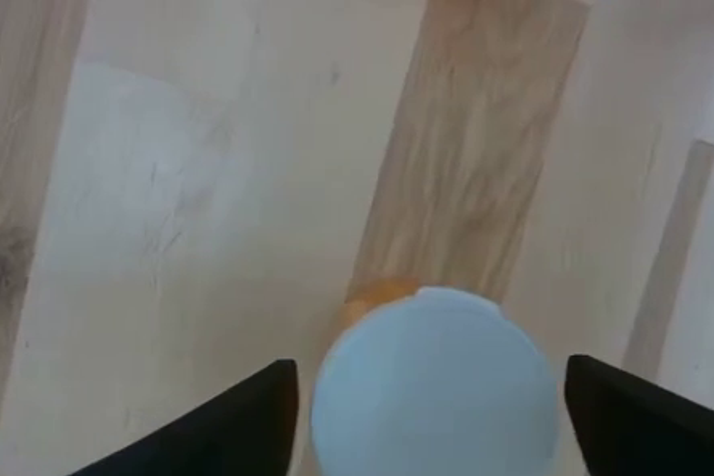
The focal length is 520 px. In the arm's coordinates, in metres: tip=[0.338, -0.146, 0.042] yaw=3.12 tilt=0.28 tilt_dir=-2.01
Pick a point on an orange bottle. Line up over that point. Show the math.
Orange bottle: at (436, 409)
Going straight down, the gripper lands at: (429, 380)
Error right in the picture ≈ -0.003 m
Error up in the picture ≈ 0.000 m
Picture right, in the arm's axes = (cos(yaw), sin(yaw)) = (cos(3.12), sin(3.12)) = (-1.000, 0.022)
Picture up, in the arm's axes = (-sin(yaw), cos(yaw)) = (-0.022, -1.000)
Move = error right × picture right + error up × picture up = -0.003 × (-1.000, 0.022) + 0.000 × (-0.022, -1.000) = (0.003, 0.000) m
New position = tip + move = (0.338, -0.146) + (0.003, 0.000) = (0.341, -0.146) m
Distance to move = √(0.003² + 0.000²) = 0.003 m
Lined up before moving (within 0.02 m)? 0.003 < 0.02, so yes
